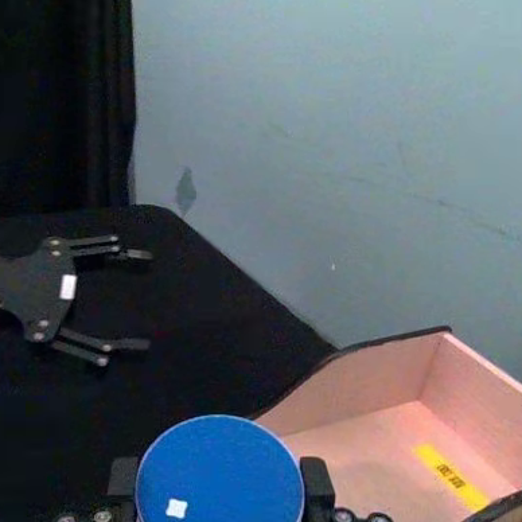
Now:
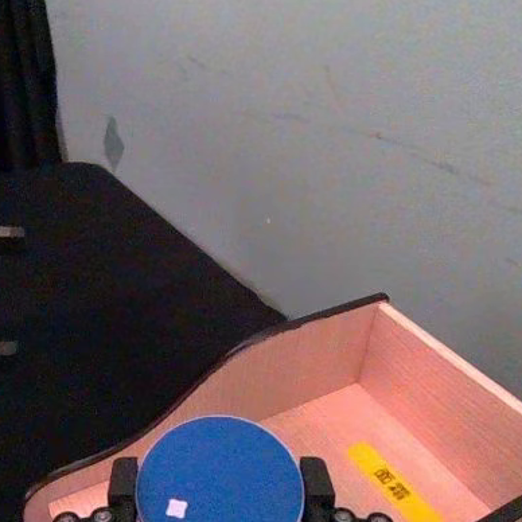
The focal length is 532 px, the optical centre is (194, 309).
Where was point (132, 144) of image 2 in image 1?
[206, 193]
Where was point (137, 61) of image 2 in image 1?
[221, 123]
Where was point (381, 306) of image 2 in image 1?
[445, 335]
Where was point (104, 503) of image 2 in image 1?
hidden
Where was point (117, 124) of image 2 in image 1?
[193, 175]
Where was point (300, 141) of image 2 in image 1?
[370, 201]
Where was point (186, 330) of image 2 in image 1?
[254, 356]
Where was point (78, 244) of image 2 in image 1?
[155, 276]
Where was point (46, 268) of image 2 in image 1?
[128, 294]
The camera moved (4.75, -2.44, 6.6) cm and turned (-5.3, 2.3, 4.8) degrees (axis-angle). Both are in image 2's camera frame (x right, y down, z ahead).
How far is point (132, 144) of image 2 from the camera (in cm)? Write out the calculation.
In image 1: (206, 193)
Lens distortion: small
Corrected for the turn = (206, 193) rotated by (5.3, -2.3, -4.8) degrees = (173, 141)
Parallax in x = 173 - 132 = 41 px
Pixels from centre = 173 - 194 = -21 px
Depth = (focal length * move right - pixels from centre * move ahead) / parallax = (532 * 4.75 - (-21) * 6.6) / 41 = (2527 - (-138.6)) / 41 = 2665.6 / 41 = 65.0 cm
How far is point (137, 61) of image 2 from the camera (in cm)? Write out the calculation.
In image 1: (221, 123)
Lens distortion: small
Corrected for the turn = (221, 123) rotated by (5.3, -2.3, -4.8) degrees = (182, 65)
Parallax in x = 182 - 137 = 45 px
Pixels from centre = 182 - 194 = -12 px
Depth = (focal length * move right - pixels from centre * move ahead) / parallax = (532 * 4.75 - (-12) * 6.6) / 45 = (2527 - (-79.2)) / 45 = 2606.2 / 45 = 57.9 cm
